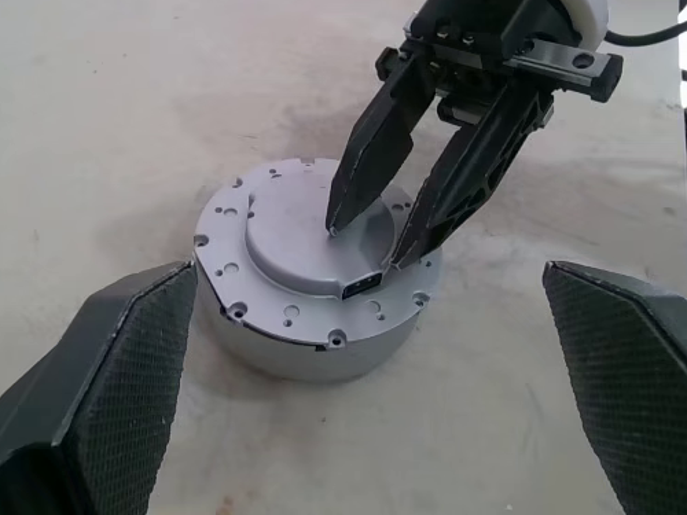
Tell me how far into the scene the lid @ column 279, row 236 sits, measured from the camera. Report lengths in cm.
approximately 20.1 cm
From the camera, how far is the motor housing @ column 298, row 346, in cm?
approximately 18.2 cm
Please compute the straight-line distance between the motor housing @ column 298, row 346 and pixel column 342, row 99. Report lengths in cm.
approximately 20.1 cm
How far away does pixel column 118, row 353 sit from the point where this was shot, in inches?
approximately 2.7 in
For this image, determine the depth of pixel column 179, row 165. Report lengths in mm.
approximately 277 mm
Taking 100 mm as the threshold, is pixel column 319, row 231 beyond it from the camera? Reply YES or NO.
YES
